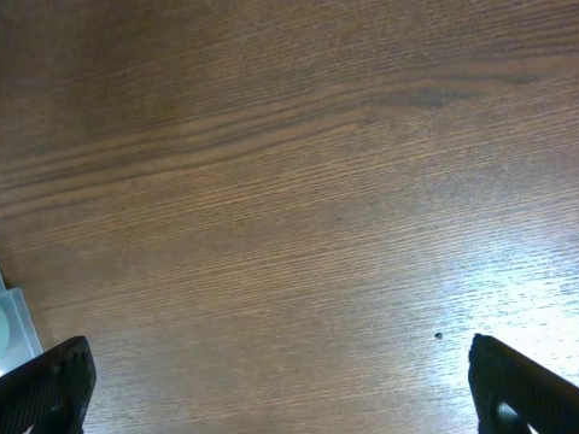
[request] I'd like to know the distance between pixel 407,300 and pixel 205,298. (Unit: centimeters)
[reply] About 13.4 cm.
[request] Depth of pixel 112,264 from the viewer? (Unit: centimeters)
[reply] It's about 26.3 cm away.
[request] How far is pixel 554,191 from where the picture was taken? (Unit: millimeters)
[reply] Around 245 mm.
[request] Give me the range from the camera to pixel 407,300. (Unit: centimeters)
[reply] 26.1 cm.
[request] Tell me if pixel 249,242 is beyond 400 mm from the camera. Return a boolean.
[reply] false
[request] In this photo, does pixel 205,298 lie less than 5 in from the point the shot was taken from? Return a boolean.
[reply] false
